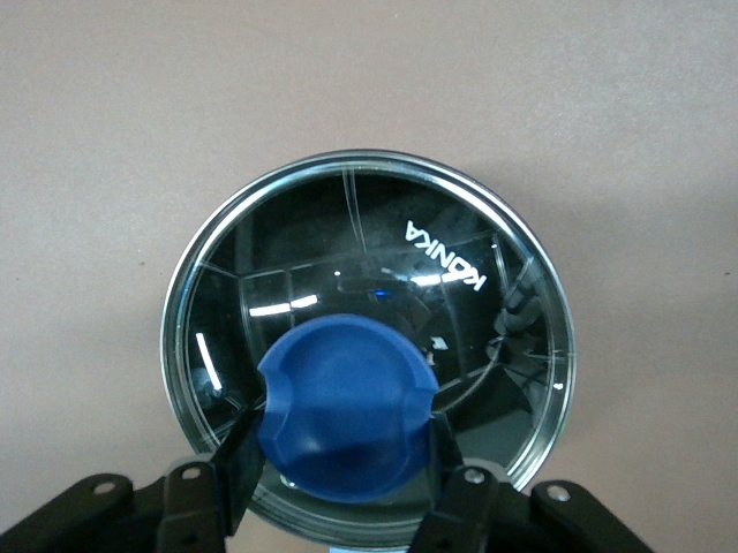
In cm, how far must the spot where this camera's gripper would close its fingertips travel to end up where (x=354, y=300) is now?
6.0

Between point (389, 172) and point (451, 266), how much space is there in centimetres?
4.4

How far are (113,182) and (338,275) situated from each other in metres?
0.177

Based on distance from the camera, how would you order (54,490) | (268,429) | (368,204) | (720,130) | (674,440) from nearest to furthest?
(268,429), (368,204), (720,130), (674,440), (54,490)

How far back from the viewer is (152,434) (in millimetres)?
298

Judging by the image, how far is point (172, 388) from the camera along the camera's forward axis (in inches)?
7.53

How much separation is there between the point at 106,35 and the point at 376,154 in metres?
0.204

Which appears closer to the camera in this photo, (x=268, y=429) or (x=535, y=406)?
(x=268, y=429)

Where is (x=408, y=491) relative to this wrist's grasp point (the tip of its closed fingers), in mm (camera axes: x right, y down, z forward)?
(27, 34, 39)

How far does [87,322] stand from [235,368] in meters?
0.152

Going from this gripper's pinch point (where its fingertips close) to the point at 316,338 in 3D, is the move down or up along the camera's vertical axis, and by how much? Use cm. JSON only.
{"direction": "up", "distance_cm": 4.5}

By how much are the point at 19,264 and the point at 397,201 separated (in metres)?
0.265

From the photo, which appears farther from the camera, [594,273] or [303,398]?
[594,273]

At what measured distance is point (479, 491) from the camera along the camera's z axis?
0.354 ft

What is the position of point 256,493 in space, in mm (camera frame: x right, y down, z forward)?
(-52, 95, 199)

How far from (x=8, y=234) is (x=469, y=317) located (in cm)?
29.5

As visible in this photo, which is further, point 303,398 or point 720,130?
point 720,130

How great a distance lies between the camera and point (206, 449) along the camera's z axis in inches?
7.71

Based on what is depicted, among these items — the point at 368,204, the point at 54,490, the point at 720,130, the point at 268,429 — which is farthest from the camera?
the point at 54,490

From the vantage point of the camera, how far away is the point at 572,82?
23.6cm

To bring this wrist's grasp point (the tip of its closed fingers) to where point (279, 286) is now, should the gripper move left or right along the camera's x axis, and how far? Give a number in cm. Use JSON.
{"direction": "left", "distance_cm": 3.0}

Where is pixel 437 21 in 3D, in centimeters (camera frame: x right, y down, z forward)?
(3.5, -14.0, 23.9)

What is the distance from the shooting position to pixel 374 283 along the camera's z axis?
0.186 metres

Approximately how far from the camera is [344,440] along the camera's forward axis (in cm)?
14.2

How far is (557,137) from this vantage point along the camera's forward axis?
0.241 metres

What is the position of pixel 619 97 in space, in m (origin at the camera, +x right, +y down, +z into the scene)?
(0.131, -0.098, 0.235)

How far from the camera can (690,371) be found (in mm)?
254
